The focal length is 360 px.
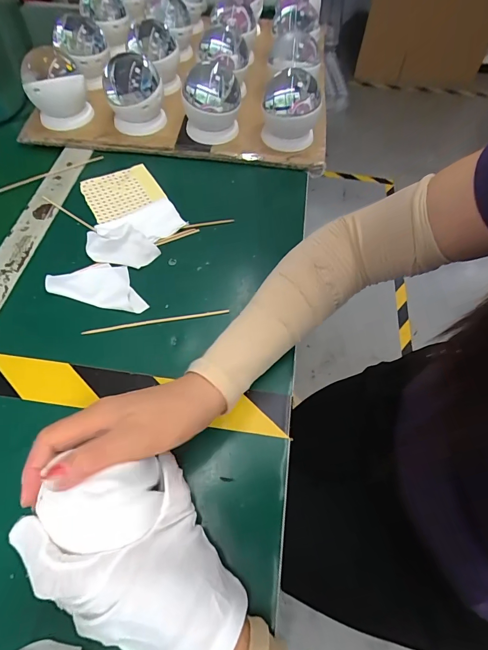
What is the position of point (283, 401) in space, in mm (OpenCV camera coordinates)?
(36, 68, 322)

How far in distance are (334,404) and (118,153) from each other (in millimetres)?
465

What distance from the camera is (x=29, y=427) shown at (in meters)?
0.30

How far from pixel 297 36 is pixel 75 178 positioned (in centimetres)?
38.8

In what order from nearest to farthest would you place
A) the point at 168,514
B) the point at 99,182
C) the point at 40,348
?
1. the point at 168,514
2. the point at 40,348
3. the point at 99,182

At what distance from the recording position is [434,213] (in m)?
0.27

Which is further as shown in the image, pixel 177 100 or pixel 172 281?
pixel 177 100

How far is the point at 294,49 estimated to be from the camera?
0.54 meters

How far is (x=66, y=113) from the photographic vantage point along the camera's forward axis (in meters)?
0.53

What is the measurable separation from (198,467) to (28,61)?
55.2cm

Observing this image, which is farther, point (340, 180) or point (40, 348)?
point (340, 180)

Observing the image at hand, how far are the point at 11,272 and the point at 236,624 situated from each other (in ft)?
1.26

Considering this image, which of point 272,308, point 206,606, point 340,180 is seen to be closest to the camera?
point 206,606

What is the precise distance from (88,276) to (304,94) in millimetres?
334

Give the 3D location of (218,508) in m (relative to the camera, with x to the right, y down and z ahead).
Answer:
(-0.020, 0.141, 0.278)

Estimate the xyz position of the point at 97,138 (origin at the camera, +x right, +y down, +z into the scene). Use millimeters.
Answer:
(-204, -260, 504)

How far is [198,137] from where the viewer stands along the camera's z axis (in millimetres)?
509

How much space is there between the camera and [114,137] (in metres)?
0.51

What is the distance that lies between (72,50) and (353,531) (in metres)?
0.78

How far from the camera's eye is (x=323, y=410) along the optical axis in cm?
50.4

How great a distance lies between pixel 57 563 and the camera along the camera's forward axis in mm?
194

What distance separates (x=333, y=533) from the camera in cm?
46.8

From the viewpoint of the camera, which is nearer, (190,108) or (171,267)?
(171,267)
